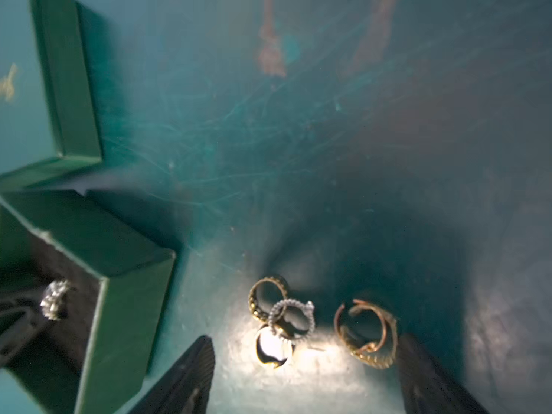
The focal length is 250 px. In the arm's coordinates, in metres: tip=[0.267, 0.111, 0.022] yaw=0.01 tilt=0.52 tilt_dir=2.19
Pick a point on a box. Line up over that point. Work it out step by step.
Box: at (125, 292)
Going straight down, the gripper lands at: (309, 340)
Offset right in the picture: about -0.073 m
Offset up in the picture: about 0.020 m
Picture right, in the arm's axes = (cos(yaw), sin(yaw)) = (cos(0.01), sin(0.01)) = (1.000, 0.010)
Picture up, in the arm's axes = (-sin(yaw), cos(yaw)) = (-0.010, 1.000)
Move = offset right * picture right + offset up * picture up = -0.073 * (1.000, 0.010) + 0.020 * (-0.010, 1.000) = (-0.073, 0.019) m
New position = tip + move = (0.267, 0.111) + (-0.073, 0.019) = (0.194, 0.130) m
Distance to move = sqrt((-0.073)^2 + 0.019^2) = 0.075 m
Lined up before the move (within 0.02 m)? 0.075 >= 0.02, so no
